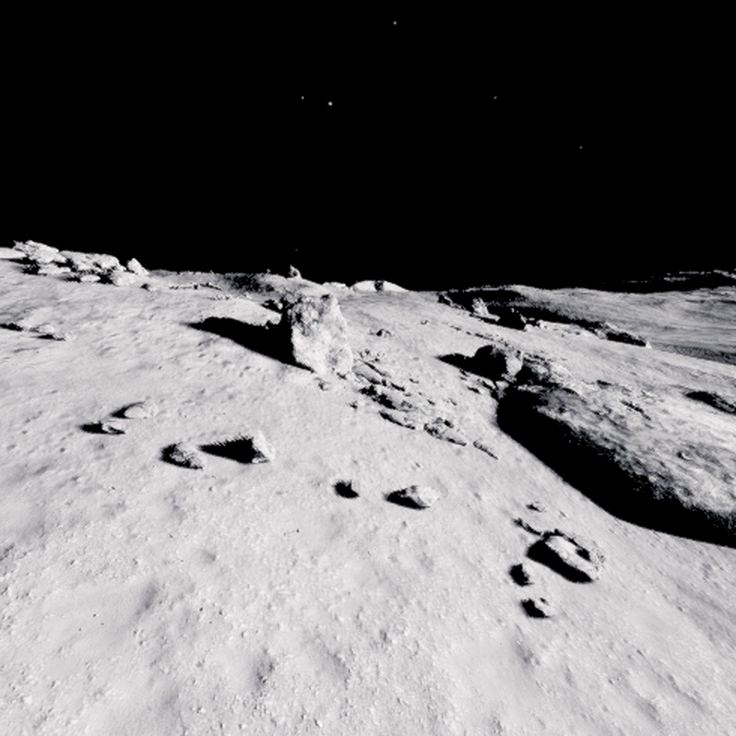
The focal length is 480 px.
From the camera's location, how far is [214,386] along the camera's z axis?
15869 millimetres

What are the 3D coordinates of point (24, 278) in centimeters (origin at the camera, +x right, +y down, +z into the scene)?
(-1469, -394, 2161)

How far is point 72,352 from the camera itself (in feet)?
52.3

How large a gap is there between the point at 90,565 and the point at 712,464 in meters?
19.7

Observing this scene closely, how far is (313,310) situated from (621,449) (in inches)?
542

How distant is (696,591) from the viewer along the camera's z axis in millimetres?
11747

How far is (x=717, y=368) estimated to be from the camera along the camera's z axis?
53.5 m

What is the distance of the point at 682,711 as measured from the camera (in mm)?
7826

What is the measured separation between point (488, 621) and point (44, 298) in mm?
20000

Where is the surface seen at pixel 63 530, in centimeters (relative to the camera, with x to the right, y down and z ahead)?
(-500, 266, 866)

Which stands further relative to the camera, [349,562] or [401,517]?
[401,517]

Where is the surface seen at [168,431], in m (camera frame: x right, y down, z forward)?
(-4.91, 1.54, 12.60)

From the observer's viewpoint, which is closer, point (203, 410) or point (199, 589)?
point (199, 589)

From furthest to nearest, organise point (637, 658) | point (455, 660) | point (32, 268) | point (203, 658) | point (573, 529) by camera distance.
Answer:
point (32, 268), point (573, 529), point (637, 658), point (455, 660), point (203, 658)

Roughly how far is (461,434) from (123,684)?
1348 cm

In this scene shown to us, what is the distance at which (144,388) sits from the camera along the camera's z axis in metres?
14.6

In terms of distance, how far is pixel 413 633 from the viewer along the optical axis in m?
8.29

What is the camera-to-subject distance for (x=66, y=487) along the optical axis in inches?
382

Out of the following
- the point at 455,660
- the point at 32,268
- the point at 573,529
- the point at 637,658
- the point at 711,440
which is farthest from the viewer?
the point at 32,268

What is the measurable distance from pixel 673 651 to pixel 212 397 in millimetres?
12885

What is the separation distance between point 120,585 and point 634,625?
373 inches

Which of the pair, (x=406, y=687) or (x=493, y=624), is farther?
(x=493, y=624)

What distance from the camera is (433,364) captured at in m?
28.3
